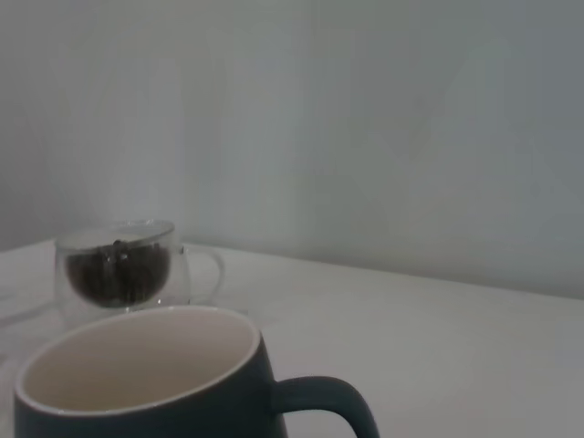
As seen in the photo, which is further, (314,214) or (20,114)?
(20,114)

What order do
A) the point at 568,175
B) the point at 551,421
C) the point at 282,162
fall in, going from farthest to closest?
the point at 282,162
the point at 568,175
the point at 551,421

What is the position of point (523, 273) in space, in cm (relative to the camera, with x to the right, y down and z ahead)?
(19.5, 4.6, 48.3)

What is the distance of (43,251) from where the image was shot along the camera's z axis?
66.7 cm

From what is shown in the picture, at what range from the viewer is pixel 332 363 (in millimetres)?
374

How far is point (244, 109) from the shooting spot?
22.11 inches

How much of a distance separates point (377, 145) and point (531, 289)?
0.185m

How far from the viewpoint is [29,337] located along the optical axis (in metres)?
0.434

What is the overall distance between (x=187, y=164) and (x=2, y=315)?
23.8 centimetres

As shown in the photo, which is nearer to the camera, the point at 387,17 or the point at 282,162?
the point at 387,17

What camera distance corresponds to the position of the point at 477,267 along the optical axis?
50.2cm

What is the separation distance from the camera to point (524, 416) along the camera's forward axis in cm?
30.7

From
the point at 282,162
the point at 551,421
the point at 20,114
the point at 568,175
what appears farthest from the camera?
the point at 20,114

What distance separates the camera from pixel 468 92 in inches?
17.82

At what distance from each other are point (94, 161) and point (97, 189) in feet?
0.119

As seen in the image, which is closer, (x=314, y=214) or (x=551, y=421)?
(x=551, y=421)

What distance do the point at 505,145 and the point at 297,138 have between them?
194 millimetres

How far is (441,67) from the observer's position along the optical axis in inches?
18.00

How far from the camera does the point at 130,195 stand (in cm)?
67.3

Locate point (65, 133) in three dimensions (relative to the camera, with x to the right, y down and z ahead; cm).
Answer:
(-29.0, -10.8, 69.4)

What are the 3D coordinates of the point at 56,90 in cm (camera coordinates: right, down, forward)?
(-29.4, -15.7, 67.7)

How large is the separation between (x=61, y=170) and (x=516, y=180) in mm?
550

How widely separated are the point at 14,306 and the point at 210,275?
177 mm
